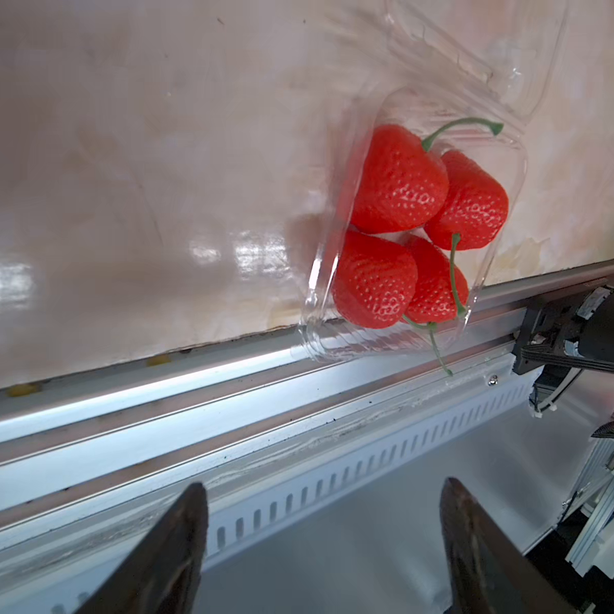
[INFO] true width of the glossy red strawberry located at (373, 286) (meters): 0.032
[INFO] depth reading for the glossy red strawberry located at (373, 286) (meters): 0.134
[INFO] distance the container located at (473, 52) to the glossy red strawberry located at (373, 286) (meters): 0.115
